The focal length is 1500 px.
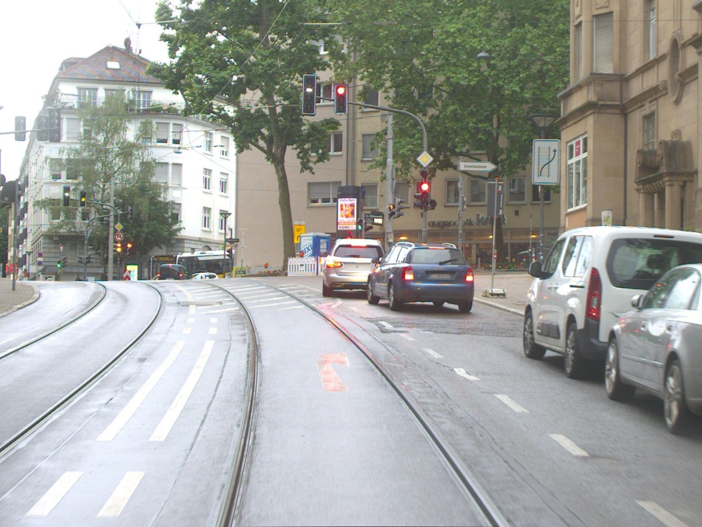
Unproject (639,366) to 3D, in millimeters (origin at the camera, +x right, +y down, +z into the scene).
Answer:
(2697, 953, 14066)

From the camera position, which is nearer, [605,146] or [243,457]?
[243,457]

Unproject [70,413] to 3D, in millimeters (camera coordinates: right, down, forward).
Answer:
(-2340, 1242, 12577)

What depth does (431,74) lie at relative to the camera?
253ft

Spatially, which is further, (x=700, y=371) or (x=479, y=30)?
(x=479, y=30)

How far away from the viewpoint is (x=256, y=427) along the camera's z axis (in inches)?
468

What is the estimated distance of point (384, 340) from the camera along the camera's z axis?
2139 centimetres

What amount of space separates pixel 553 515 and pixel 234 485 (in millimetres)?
1964

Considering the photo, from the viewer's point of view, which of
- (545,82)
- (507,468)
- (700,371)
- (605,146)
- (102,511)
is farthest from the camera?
(545,82)

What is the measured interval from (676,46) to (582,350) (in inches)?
946

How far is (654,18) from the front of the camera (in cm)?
4188

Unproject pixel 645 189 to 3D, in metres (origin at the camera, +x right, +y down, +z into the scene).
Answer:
(8.37, -2.09, 42.65)

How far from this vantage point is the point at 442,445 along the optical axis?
10.8 metres

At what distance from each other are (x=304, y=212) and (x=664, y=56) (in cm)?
3972

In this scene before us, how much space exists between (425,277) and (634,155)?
14262mm

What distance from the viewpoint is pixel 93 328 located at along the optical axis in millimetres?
23682

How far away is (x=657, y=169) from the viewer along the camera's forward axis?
39.5 m

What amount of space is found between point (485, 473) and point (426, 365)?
839 cm

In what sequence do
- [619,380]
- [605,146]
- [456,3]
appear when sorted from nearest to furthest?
[619,380] < [605,146] < [456,3]

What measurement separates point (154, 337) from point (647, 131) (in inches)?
941

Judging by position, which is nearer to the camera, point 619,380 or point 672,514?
point 672,514

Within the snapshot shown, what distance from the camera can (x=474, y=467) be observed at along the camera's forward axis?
387 inches

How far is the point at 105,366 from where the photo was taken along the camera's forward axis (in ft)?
56.1
